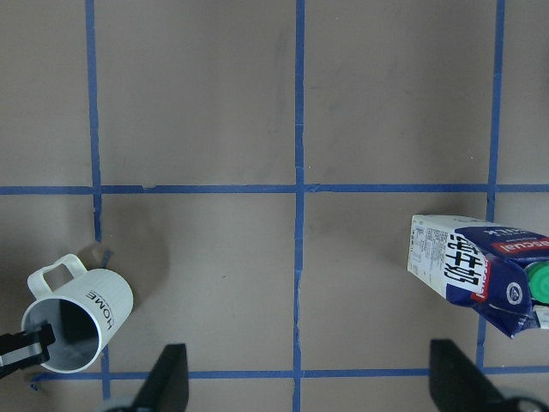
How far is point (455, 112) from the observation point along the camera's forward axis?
479 millimetres

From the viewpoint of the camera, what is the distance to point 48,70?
0.463 metres

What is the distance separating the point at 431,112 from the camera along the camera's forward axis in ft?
1.570

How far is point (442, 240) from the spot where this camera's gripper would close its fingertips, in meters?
0.294

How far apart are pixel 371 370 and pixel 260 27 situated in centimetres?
44.5

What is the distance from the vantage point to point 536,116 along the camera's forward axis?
0.482 meters

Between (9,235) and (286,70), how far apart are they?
390mm

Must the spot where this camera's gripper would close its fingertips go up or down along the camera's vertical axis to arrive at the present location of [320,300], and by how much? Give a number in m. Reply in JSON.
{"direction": "down", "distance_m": 0.062}

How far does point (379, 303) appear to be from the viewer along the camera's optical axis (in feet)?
1.654

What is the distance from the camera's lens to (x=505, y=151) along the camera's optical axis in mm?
486

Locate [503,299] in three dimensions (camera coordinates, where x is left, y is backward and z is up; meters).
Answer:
(-0.187, -0.328, -0.077)

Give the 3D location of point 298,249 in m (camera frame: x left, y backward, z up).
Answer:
(-0.028, -0.494, -0.054)

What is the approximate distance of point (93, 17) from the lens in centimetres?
45.7

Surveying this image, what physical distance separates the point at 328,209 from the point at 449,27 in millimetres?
256

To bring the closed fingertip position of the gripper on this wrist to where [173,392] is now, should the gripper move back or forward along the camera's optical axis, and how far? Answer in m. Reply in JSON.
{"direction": "back", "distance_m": 0.033}

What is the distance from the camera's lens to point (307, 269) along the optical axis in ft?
1.630

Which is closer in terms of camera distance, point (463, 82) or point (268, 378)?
point (463, 82)

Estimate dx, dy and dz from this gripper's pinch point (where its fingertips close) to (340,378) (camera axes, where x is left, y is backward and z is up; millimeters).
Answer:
(-70, -354, -164)

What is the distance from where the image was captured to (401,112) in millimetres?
478

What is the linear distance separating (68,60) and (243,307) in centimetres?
36.0

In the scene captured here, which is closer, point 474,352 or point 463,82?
point 463,82

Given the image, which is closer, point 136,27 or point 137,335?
point 136,27

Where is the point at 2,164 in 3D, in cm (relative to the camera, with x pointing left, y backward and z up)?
(32.7, -47.4, 5.0)

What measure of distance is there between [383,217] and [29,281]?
0.397 m

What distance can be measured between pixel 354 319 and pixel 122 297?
284mm
